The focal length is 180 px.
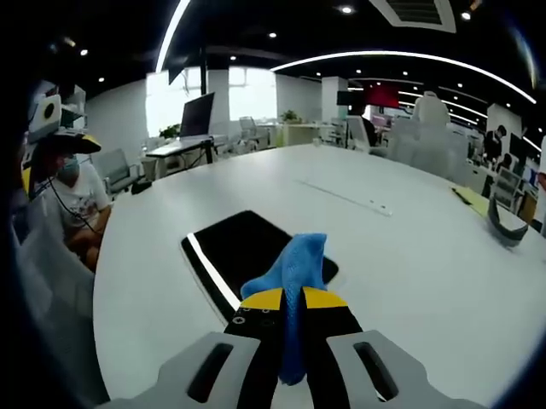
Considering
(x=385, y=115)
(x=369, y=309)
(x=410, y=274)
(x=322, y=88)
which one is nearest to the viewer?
(x=369, y=309)

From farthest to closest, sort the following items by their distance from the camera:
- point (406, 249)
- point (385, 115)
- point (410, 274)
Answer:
point (385, 115)
point (406, 249)
point (410, 274)

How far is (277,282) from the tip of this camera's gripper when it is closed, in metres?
0.02

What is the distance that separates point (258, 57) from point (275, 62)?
0.63 meters

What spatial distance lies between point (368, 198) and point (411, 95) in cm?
716.0

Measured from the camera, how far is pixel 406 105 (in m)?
4.83

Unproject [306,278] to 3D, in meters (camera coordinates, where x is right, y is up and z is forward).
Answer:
(0.015, -0.047, 0.117)

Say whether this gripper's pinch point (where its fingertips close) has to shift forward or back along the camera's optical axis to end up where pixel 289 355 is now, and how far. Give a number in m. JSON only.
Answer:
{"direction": "back", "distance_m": 0.053}

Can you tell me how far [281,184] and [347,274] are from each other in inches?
13.30

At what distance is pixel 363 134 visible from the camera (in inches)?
65.39

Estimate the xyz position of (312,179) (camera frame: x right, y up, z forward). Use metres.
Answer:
(0.085, 0.093, 0.543)

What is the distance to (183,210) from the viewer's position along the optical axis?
1.264 ft

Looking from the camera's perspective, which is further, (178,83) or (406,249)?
(178,83)

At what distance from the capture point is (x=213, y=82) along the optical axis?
12.033 ft

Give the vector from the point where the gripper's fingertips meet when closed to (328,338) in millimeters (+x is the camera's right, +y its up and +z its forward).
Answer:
(6, 5, -73)

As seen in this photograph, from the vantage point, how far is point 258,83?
444.4 cm

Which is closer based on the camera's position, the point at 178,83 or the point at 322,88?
the point at 178,83

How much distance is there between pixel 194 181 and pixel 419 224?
0.68m

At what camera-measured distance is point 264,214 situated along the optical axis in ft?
1.20

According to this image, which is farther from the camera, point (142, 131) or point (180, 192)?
point (142, 131)

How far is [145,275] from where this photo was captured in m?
0.21

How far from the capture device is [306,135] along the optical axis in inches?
153.02

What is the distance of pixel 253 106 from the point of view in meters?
4.65

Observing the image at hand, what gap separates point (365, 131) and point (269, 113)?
13.907ft

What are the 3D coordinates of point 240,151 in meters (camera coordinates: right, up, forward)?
(-1.103, 1.436, 4.172)

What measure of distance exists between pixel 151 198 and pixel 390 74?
629.7 centimetres

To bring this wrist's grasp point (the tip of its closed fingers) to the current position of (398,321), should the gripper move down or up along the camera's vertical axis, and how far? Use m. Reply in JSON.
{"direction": "down", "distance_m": 0.075}
